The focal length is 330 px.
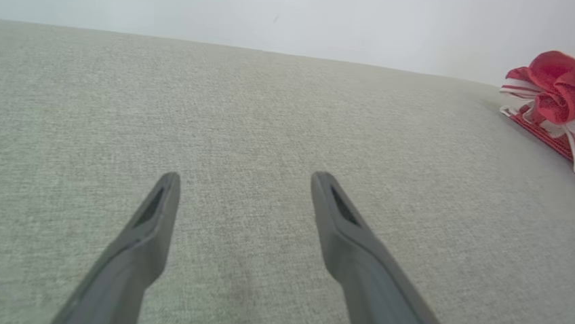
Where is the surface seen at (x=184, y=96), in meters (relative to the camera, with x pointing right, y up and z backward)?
(-0.076, 0.047, -0.234)

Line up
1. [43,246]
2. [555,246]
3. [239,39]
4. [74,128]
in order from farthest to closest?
[239,39]
[555,246]
[74,128]
[43,246]

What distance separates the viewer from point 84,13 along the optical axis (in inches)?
16.33

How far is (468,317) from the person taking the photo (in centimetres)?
16.9

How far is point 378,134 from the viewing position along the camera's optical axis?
0.29 metres

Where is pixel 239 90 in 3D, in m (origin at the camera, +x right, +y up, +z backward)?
(-0.041, 0.058, -0.270)

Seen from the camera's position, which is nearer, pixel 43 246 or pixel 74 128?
pixel 43 246

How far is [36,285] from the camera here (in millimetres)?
102

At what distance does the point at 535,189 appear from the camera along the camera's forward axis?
12.47 inches

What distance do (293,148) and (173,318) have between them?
142 millimetres

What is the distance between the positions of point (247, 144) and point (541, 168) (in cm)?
31.6

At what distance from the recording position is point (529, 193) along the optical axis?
12.02 inches

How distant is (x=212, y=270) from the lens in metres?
0.13

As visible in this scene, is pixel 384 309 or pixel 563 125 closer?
pixel 384 309

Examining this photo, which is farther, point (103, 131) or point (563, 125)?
point (563, 125)

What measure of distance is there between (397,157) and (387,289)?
0.21m

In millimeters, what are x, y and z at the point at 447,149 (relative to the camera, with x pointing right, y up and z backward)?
(142, 11, -317)

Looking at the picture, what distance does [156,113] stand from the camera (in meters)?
0.21

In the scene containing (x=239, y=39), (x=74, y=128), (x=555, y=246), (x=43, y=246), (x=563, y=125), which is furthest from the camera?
(x=239, y=39)

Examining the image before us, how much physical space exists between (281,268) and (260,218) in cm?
2.9

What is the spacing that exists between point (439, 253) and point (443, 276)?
0.054ft

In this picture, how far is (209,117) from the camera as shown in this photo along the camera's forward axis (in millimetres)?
224

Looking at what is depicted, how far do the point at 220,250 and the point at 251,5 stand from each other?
1.486 ft
